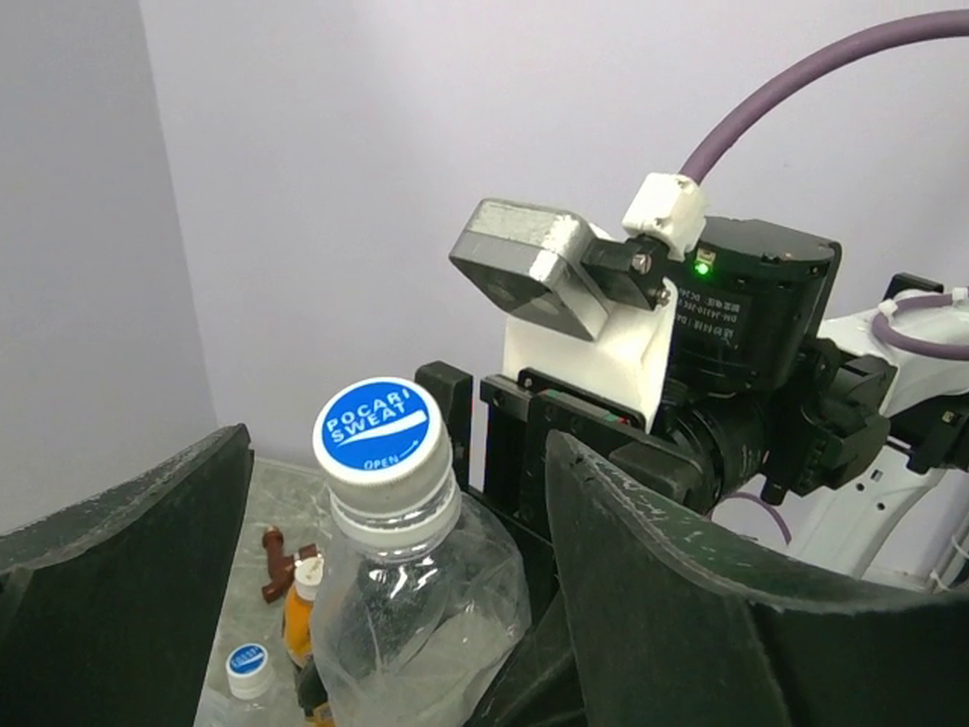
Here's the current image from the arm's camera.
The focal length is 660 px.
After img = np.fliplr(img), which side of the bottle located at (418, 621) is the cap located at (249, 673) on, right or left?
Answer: right
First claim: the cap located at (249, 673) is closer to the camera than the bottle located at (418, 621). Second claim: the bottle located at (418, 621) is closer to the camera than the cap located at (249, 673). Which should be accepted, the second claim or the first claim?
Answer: the second claim
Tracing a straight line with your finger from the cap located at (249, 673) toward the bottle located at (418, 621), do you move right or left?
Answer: right
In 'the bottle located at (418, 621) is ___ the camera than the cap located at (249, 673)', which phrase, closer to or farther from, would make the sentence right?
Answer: closer to
